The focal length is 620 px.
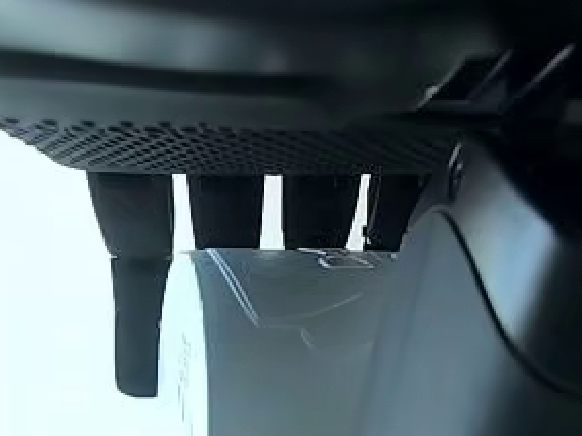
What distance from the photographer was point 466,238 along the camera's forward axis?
0.065 metres

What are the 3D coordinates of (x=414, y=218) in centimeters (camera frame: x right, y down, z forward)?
(1.5, 0.0, 7.7)

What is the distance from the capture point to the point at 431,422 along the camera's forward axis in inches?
2.73

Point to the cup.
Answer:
(253, 426)

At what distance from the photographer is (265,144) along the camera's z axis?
0.289 feet

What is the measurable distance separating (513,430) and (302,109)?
3.9 cm

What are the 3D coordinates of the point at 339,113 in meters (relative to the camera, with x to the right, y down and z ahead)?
(0.005, -0.011, 0.066)

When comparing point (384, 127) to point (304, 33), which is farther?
point (384, 127)

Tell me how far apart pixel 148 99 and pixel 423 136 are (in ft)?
0.116

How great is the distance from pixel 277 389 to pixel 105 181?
0.058 m

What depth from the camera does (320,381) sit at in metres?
0.091

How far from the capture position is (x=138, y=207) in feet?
0.429

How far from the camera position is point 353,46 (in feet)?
0.180

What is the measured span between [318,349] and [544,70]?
0.164 ft

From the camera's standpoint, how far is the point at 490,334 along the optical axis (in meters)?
0.061

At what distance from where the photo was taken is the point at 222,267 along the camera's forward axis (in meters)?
0.104

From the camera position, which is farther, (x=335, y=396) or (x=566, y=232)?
(x=335, y=396)
